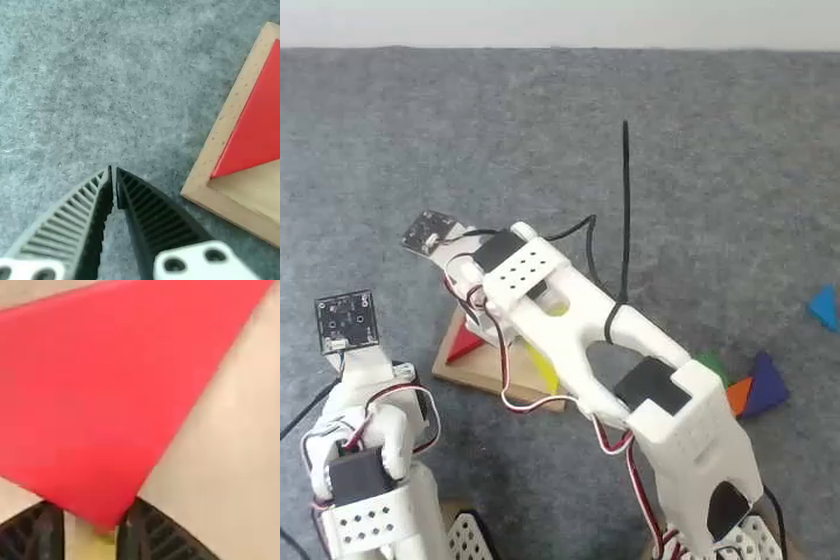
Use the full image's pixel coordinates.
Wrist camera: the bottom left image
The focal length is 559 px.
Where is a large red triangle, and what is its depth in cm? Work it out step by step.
Position in the image: (71, 402)
Endpoints: (52, 296), (116, 522)
Span in the image = sqrt((116 - 52)**2 + (522 - 296)**2) = 235 px
Real span ~ 5.8 cm
Depth = focal length * real span / span in the image = 559 * 5.8 / 235 = 13.8 cm
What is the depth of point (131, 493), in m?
0.140
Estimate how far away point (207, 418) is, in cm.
14.3
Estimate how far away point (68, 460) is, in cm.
13.7
